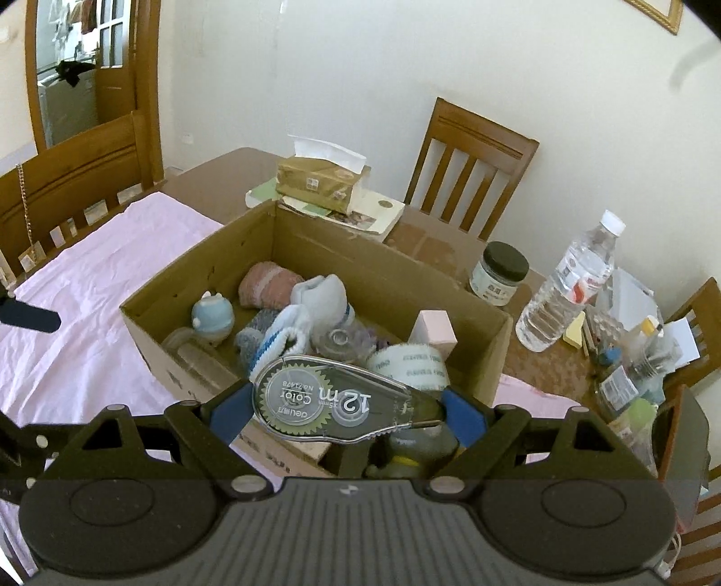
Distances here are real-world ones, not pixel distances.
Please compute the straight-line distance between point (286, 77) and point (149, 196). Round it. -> 1.1m
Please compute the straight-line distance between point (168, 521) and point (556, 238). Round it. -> 1.4m
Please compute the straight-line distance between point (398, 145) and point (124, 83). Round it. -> 1.8m
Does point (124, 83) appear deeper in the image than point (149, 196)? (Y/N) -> Y
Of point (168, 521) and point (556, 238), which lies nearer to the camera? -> point (168, 521)
